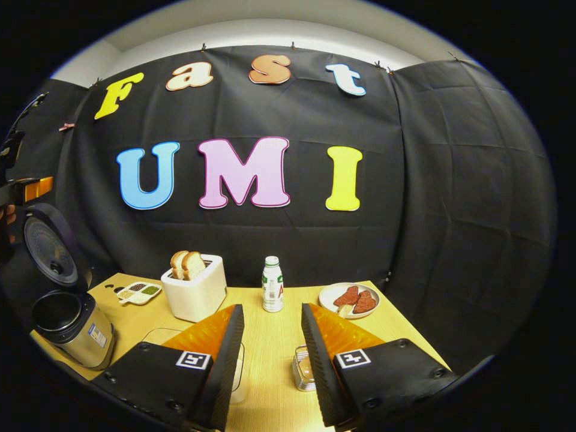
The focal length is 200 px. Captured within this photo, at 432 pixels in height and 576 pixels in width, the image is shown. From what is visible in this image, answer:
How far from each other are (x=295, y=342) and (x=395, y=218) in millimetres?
798

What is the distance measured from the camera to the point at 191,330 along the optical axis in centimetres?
8.8

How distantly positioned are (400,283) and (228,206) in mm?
967

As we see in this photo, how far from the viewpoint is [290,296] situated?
0.638 m

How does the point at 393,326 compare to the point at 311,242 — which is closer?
the point at 393,326

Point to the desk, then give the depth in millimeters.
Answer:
(270, 348), 368 millimeters

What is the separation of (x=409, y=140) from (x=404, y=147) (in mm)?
58

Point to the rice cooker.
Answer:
(72, 321)

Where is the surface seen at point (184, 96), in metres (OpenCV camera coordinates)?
(-0.458, -0.633, 0.630)

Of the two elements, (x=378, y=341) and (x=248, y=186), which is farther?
(x=248, y=186)

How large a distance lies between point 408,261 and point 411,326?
0.523 metres

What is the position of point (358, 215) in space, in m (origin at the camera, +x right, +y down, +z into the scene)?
(0.322, -0.003, 0.837)

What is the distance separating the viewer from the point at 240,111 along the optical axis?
2.281ft

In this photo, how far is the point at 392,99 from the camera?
818 millimetres

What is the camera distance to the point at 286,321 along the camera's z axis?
0.489m

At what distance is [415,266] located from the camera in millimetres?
798

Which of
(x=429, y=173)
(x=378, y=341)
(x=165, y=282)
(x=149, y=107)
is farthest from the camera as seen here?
(x=429, y=173)

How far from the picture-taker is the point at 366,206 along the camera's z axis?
2.759 ft

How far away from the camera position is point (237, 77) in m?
0.668
